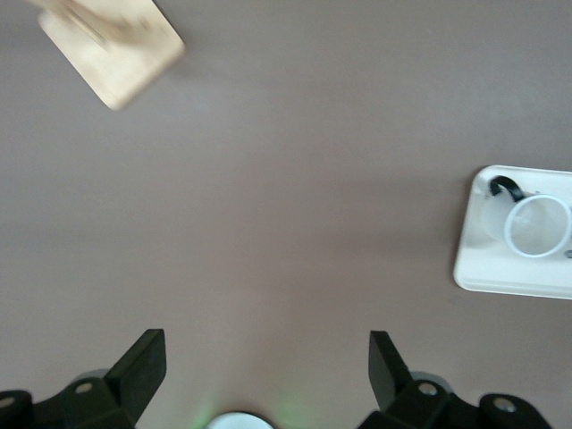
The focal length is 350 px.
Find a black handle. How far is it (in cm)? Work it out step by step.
Pixel: (501, 180)
Edge pixels: (490, 183), (522, 192)
Size in pixels = √((522 - 490)² + (192 - 183)²) = 33 px
Real size ≈ 5.2 cm
Depth = focal length · real size / size in pixels = 350 · 5.2 / 33 = 55.2 cm
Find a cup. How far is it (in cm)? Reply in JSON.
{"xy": [533, 222], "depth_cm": 57.3}
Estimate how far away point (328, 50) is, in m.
0.531
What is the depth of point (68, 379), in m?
0.676
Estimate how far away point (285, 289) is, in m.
0.623
